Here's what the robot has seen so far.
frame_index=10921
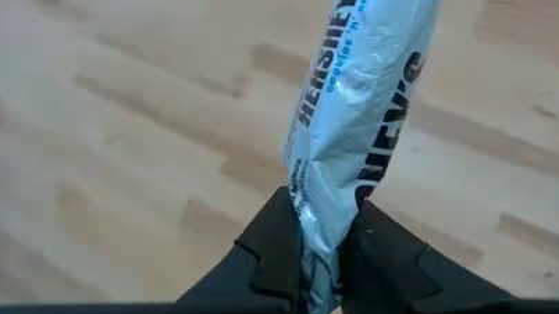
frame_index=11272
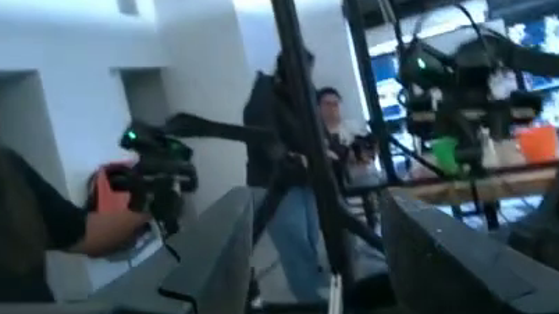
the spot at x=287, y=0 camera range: 84 centimetres.
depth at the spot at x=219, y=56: 339 centimetres.
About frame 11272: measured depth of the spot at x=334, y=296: 86 centimetres.
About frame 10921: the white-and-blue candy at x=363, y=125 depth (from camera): 8 centimetres.
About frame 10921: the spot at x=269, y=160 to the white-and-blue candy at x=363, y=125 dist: 24 centimetres.
